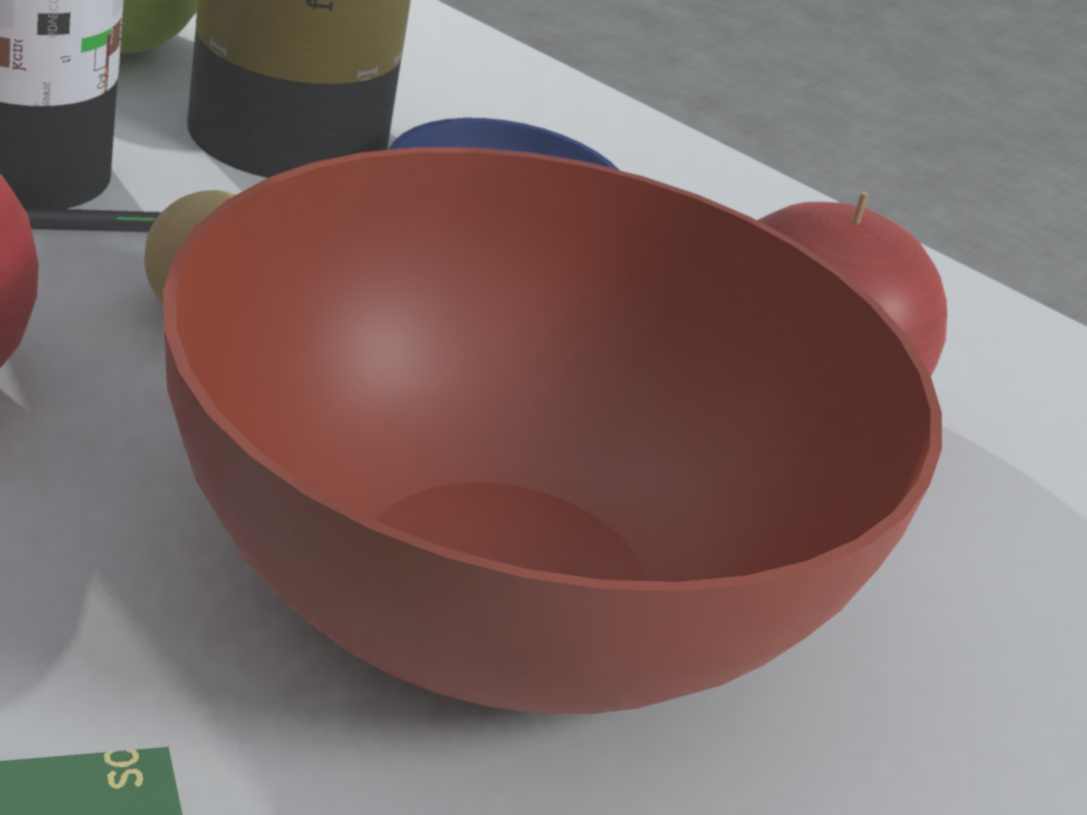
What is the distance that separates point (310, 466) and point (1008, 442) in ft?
0.802

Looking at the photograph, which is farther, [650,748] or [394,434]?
[394,434]

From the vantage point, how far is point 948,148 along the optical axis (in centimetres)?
244.8

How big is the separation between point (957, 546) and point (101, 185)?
12.34 inches

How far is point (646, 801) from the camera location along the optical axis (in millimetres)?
478

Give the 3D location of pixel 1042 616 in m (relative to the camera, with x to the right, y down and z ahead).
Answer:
(0.147, 0.062, 0.571)

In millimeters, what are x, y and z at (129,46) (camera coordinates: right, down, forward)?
(-159, -138, 742)

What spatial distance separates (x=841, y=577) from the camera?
1.455 feet

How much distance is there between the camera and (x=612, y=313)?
585 millimetres

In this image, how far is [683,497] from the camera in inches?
22.22

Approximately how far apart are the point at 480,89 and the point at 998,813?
407 millimetres

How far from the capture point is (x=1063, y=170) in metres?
2.458

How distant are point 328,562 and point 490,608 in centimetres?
3.8

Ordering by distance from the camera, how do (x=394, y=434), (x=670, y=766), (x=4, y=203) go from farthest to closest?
(x=394, y=434) → (x=4, y=203) → (x=670, y=766)

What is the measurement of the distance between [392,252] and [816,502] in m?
0.144

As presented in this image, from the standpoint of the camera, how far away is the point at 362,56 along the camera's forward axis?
0.685 metres

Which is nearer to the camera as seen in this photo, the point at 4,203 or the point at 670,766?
the point at 670,766

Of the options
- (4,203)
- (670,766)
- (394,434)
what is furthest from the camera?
(394,434)

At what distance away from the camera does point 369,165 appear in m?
0.553

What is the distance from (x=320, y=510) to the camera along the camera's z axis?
419mm

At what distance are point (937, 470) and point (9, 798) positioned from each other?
0.328m

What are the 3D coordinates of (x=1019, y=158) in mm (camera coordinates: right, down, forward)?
(606, -318, 2465)

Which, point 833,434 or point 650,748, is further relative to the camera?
point 833,434
